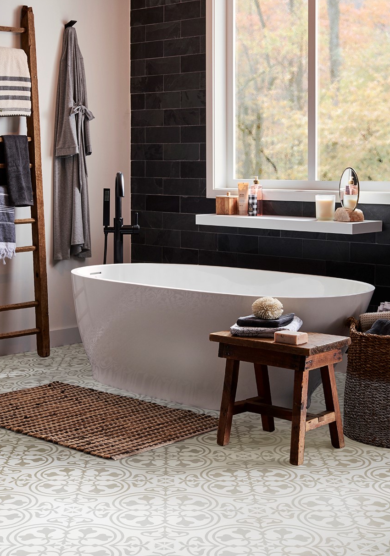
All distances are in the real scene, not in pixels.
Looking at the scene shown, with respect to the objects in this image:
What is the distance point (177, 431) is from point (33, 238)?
2122mm

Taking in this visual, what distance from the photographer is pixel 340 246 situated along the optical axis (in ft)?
15.6

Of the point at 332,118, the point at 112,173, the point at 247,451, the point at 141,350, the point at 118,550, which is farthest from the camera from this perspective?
the point at 112,173

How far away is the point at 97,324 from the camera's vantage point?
4255mm

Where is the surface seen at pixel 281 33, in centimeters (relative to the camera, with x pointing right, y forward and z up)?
(57, 514, 161)

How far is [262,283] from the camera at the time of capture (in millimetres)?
4717

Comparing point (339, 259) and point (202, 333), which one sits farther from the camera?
point (339, 259)

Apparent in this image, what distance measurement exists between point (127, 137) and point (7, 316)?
1698mm

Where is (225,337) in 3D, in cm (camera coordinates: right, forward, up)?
(13, 336, -25)

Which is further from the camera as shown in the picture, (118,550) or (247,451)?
(247,451)

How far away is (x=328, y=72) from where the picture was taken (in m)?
4.90

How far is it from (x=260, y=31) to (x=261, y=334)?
272cm

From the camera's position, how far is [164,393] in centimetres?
413

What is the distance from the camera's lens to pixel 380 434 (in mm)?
3417

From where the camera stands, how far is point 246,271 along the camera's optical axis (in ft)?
15.8

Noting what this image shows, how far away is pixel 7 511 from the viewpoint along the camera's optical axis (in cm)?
275

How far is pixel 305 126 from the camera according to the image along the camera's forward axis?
200 inches

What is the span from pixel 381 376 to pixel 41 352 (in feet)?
8.62

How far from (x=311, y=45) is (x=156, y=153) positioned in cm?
147

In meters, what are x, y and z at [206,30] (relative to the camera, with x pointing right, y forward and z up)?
(0.08, 5.40, 1.71)

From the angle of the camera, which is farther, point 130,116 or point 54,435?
point 130,116

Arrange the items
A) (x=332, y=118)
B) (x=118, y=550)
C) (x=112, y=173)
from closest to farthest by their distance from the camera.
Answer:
(x=118, y=550) → (x=332, y=118) → (x=112, y=173)

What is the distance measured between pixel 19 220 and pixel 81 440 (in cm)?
202
